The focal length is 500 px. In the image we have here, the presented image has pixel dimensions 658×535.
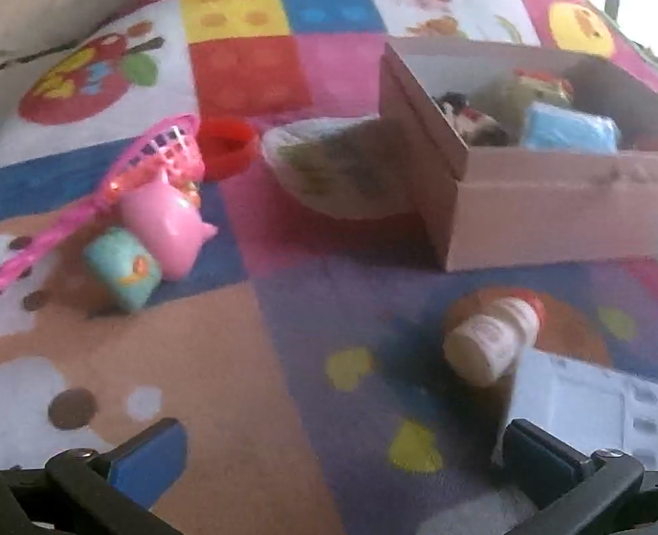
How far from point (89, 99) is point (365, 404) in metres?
0.340

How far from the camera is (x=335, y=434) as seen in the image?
17.7 cm

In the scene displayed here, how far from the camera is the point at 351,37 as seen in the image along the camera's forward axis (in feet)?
1.473

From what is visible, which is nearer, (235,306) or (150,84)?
(235,306)

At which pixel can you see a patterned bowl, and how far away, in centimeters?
(333,168), 32.5 centimeters

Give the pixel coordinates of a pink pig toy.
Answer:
(160,221)

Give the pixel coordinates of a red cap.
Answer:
(539,309)

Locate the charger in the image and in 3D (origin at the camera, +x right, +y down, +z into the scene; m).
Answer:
(593,415), at (0.096, 0.053, 0.157)

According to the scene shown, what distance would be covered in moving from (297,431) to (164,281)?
110mm

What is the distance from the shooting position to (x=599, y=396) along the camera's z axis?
0.535ft

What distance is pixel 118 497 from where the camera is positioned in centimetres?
7.5

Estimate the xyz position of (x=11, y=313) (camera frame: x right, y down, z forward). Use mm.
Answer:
(-166, 21, 221)

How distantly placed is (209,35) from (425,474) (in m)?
0.407

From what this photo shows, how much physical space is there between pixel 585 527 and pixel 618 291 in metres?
0.203

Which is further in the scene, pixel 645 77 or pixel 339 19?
pixel 645 77

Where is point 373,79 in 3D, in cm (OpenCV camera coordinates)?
(3.9, -17.3, 43.6)

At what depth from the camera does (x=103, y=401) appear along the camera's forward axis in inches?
7.36

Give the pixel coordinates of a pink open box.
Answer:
(575,196)

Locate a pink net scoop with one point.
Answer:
[94, 202]

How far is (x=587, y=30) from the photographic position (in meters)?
0.538

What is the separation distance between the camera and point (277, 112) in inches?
15.81

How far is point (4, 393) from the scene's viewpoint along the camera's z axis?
18.3cm

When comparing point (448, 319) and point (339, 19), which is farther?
point (339, 19)
